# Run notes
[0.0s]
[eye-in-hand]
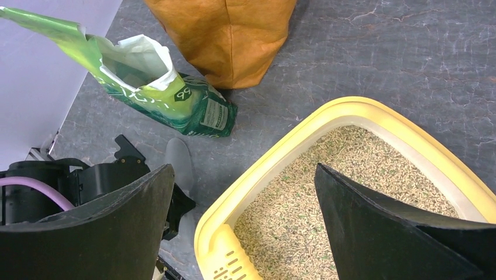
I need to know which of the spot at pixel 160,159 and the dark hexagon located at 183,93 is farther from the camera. the spot at pixel 160,159
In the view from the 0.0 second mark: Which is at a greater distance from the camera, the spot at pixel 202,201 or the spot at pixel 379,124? the spot at pixel 202,201
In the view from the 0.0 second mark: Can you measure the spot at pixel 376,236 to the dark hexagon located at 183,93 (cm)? 28.6 cm
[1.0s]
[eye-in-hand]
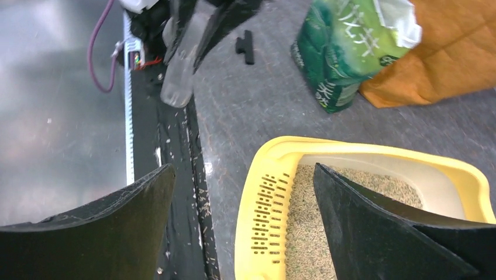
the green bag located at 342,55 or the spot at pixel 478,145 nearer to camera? the green bag located at 342,55
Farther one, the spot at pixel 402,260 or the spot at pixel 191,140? the spot at pixel 191,140
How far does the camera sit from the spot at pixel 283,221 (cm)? 39.3 cm
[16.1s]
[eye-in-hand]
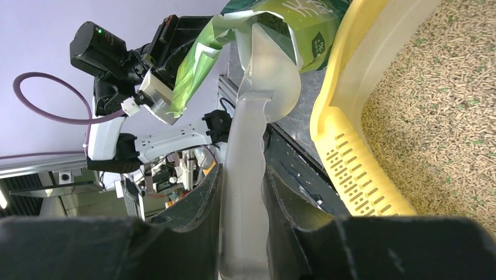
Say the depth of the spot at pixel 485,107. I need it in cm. 25.8 cm
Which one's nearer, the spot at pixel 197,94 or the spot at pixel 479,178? the spot at pixel 479,178
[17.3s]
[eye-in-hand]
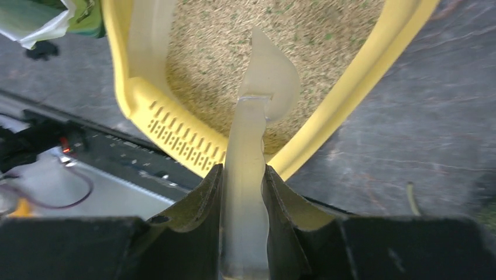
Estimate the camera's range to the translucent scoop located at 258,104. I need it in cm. 16.4 cm
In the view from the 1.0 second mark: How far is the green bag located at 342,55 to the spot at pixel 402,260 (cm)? 43.0 cm
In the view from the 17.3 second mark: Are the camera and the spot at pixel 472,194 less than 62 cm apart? yes
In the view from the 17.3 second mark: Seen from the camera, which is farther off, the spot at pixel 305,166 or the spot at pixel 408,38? the spot at pixel 305,166
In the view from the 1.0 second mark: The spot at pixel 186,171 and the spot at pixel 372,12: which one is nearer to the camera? the spot at pixel 372,12
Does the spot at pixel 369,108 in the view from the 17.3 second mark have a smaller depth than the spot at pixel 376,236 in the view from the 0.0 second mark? no
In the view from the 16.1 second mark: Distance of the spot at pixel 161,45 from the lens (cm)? 36.8 cm
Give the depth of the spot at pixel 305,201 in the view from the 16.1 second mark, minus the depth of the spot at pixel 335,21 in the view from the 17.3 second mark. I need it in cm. -19.4 cm
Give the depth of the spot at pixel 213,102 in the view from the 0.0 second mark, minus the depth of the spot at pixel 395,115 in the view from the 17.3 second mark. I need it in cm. 11.2 cm
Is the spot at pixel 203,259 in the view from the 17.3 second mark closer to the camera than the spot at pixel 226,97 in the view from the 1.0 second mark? yes
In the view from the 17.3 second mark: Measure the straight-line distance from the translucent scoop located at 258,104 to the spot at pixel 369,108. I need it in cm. 22.5 cm
